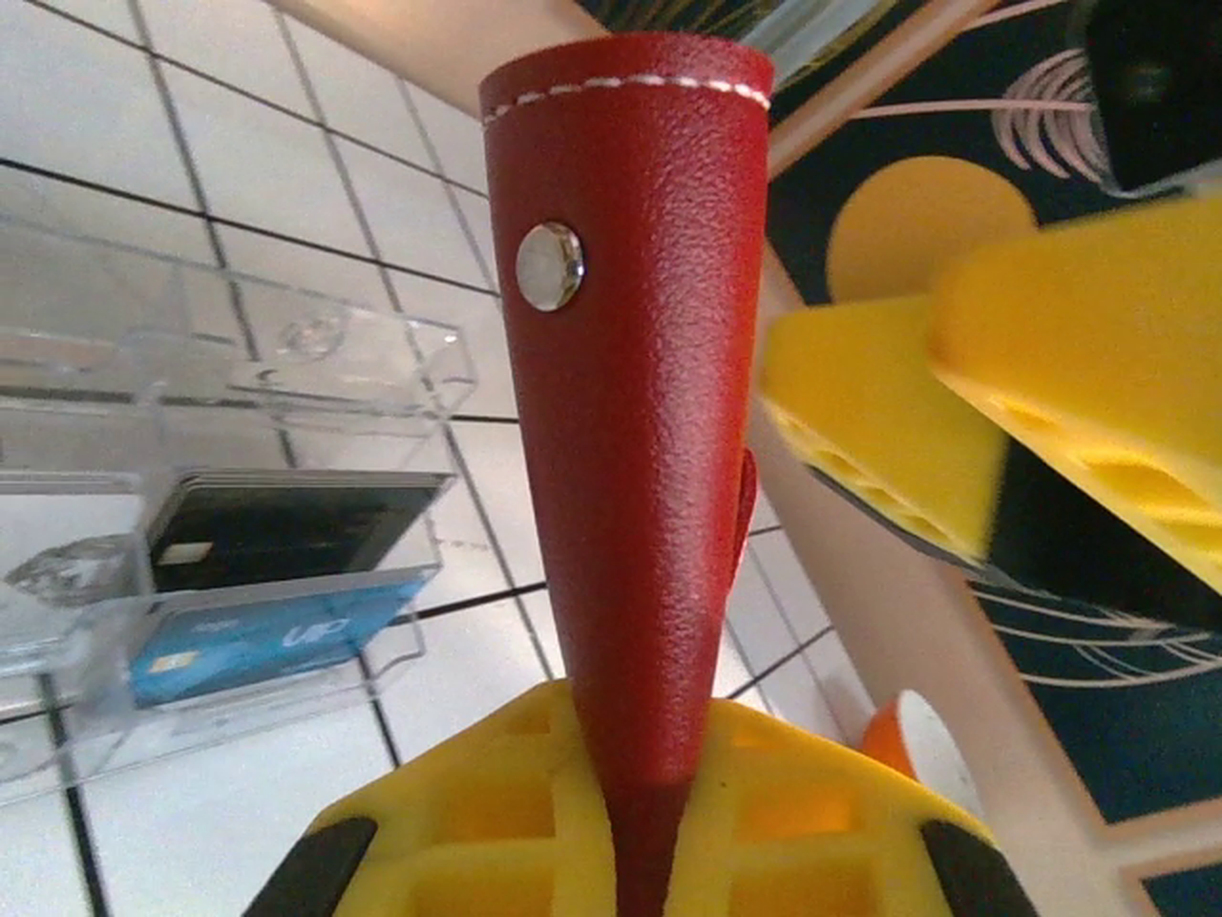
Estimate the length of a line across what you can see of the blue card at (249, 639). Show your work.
Real size: about 8.6 cm
Edge pixels: (130, 666), (410, 603)
Size in pixels = sqrt((410 - 130)^2 + (666 - 603)^2) = 287 px
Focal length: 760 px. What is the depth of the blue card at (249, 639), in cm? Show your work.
Depth = focal length * real size / size in pixels = 760 * 8.6 / 287 = 22.8 cm
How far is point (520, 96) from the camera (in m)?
0.056
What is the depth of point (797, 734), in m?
0.077
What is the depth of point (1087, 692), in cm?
62.3
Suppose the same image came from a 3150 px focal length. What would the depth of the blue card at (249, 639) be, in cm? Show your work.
Depth = focal length * real size / size in pixels = 3150 * 8.6 / 287 = 94.4 cm
